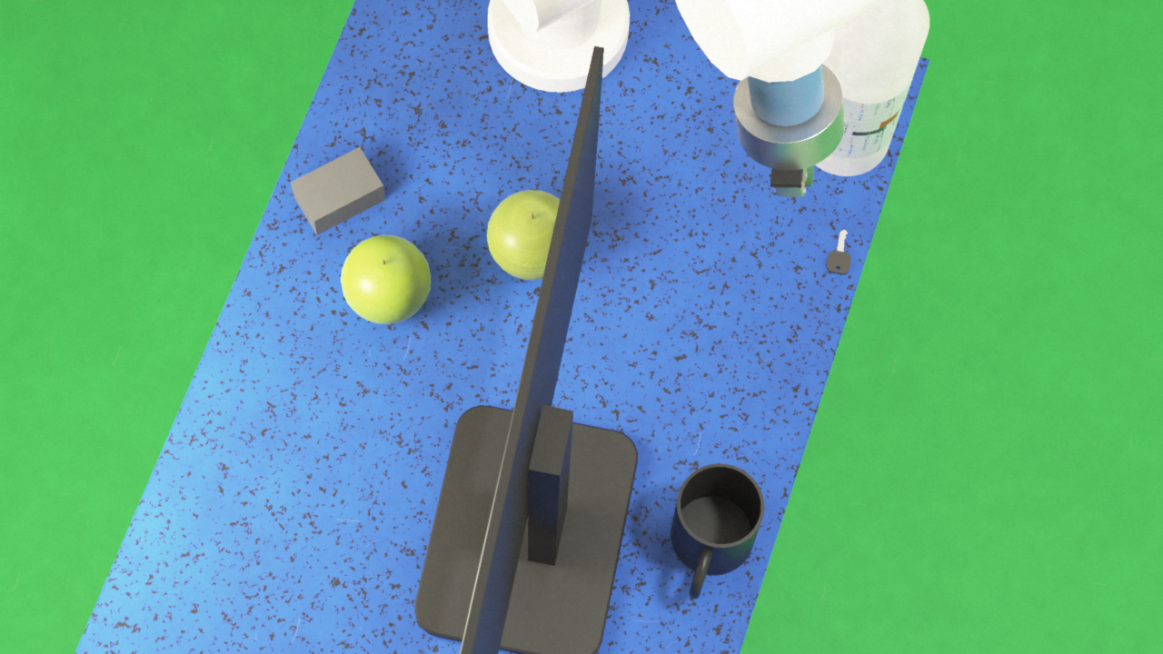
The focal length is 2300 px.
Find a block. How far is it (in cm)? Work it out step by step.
Pixel: (338, 191)
Edge pixels: (302, 209), (374, 172)
Apparent span = sqrt((374 - 302)**2 + (209 - 172)**2) = 81 px
Physical span ~ 7.7 cm
Depth = focal length * physical span / apparent span = 2300 * 7.7 / 81 = 218.6 cm
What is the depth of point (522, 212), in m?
2.111
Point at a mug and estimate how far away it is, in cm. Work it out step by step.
Pixel: (716, 521)
Edge pixels: (690, 596), (733, 465)
Apparent span = sqrt((733 - 690)**2 + (596 - 465)**2) = 138 px
Physical span ~ 12.0 cm
Depth = focal length * physical span / apparent span = 2300 * 12.0 / 138 = 200.0 cm
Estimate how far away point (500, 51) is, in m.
2.221
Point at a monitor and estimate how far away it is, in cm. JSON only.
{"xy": [534, 477], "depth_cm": 182.5}
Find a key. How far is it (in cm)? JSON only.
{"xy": [839, 257], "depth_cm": 218.2}
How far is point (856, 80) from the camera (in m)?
2.037
